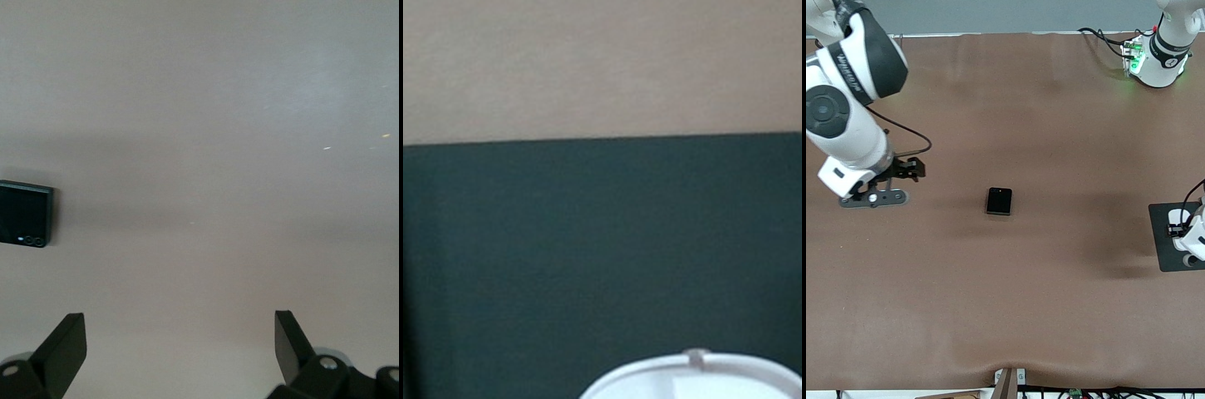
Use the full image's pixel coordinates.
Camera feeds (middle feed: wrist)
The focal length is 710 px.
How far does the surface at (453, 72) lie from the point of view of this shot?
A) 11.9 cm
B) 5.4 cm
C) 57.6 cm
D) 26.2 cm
D) 26.2 cm
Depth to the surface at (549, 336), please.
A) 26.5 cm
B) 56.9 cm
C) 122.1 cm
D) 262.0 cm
A) 26.5 cm
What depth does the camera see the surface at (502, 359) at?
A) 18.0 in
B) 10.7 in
B) 10.7 in
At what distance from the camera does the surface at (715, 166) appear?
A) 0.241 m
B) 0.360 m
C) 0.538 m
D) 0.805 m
A) 0.241 m
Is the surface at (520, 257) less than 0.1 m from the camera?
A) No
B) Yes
A) No
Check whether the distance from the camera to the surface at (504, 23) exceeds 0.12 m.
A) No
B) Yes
B) Yes
